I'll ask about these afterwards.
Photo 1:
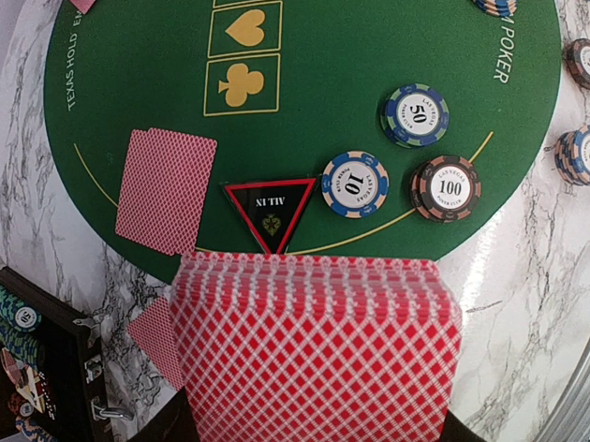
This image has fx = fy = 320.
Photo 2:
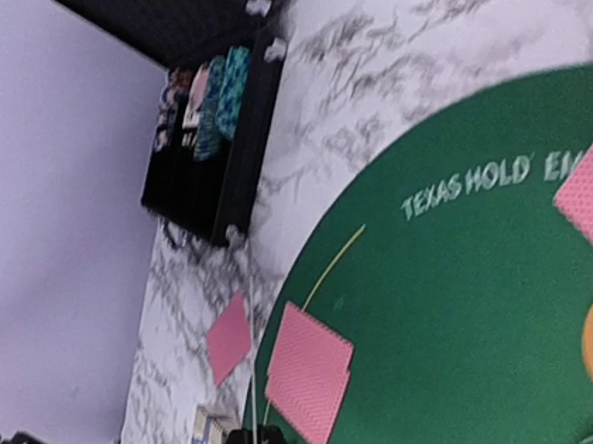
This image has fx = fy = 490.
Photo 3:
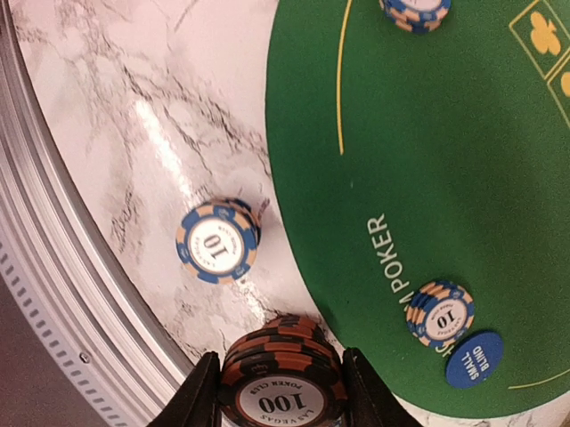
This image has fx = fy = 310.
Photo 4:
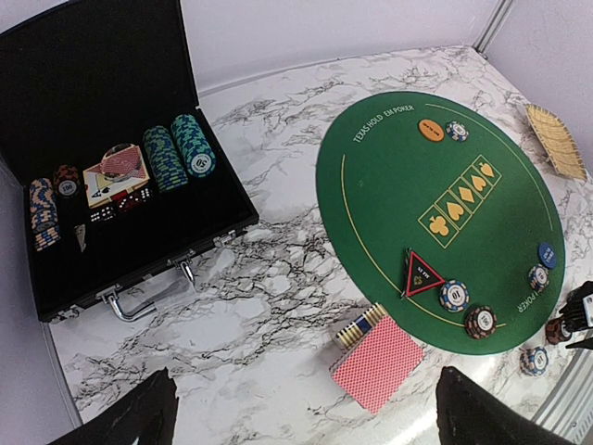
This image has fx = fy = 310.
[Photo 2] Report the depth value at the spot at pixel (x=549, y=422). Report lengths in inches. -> 7.1 inches
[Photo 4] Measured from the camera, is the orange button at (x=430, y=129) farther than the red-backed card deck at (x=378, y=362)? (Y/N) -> Y
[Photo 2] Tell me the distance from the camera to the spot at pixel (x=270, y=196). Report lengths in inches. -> 17.0 inches
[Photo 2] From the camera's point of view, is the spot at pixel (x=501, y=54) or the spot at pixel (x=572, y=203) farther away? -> The spot at pixel (x=501, y=54)
